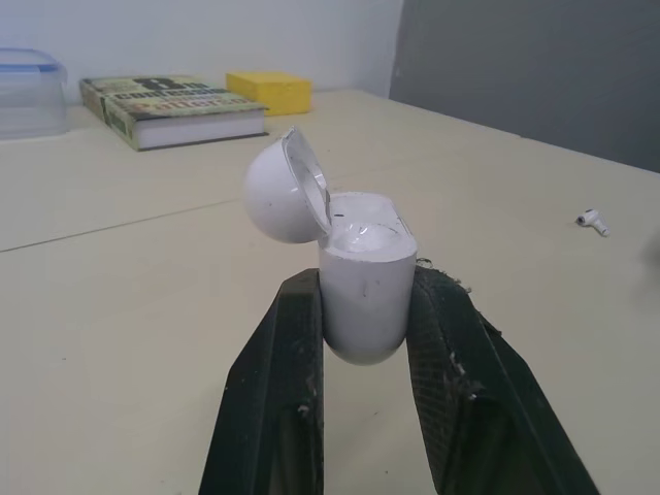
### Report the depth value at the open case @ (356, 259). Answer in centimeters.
7.6 centimeters

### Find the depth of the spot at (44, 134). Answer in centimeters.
42.3 centimeters

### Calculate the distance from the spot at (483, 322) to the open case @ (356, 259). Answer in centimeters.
2.5 centimeters

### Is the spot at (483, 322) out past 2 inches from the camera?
yep

